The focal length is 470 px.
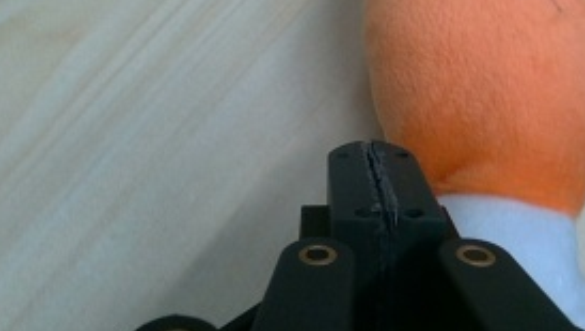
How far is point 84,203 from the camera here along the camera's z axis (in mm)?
133

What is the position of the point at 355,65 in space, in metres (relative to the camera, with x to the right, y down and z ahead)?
(0.021, -0.034, 0.153)

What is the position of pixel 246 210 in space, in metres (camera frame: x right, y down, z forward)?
(-0.013, 0.013, 0.135)

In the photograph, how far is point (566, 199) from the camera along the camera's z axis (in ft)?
0.322

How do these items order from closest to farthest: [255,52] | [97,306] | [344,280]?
[344,280], [97,306], [255,52]

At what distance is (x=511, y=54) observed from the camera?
0.114 meters

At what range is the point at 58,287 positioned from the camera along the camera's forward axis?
0.412ft

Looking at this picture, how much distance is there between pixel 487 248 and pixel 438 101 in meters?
0.040

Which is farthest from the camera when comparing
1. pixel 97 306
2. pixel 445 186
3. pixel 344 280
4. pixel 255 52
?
pixel 255 52

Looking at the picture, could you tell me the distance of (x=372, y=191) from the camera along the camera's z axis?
0.286ft

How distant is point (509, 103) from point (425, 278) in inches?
2.31

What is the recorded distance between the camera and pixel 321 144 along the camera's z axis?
14.3 cm

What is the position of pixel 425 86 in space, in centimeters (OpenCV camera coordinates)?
(3.2, -1.9, 10.7)

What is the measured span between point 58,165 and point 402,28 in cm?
10.2

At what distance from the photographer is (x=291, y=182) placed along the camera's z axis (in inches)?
5.46

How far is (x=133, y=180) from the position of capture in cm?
13.6

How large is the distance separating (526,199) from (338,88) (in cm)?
7.3

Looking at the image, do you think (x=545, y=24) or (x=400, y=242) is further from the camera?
(x=545, y=24)

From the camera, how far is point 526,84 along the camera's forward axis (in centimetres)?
11.2

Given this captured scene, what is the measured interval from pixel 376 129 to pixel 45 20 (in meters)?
0.111

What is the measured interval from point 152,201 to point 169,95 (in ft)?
0.111

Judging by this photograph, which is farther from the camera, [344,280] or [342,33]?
[342,33]

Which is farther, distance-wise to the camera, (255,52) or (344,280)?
(255,52)
